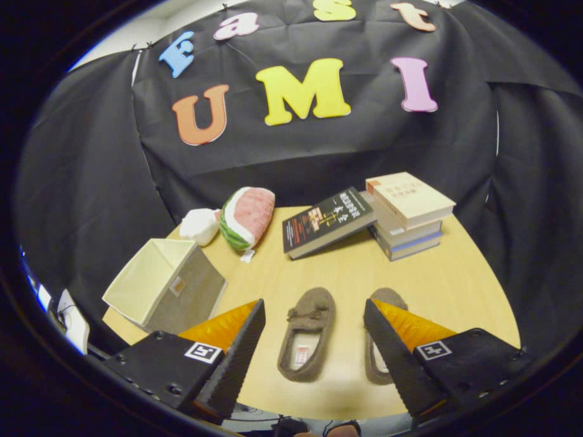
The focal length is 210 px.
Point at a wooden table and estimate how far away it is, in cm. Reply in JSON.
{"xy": [454, 279], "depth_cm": 37.2}
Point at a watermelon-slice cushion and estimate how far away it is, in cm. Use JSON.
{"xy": [247, 216], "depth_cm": 58.9}
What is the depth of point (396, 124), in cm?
71.8
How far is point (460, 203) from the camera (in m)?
0.87
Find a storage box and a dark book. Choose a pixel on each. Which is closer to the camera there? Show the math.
Storage box: pixel (166, 285), depth ≈ 27.5 cm
Dark book: pixel (327, 221), depth ≈ 54.9 cm
Comparison: 27.5 < 54.9
Answer: storage box
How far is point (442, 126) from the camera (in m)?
0.70
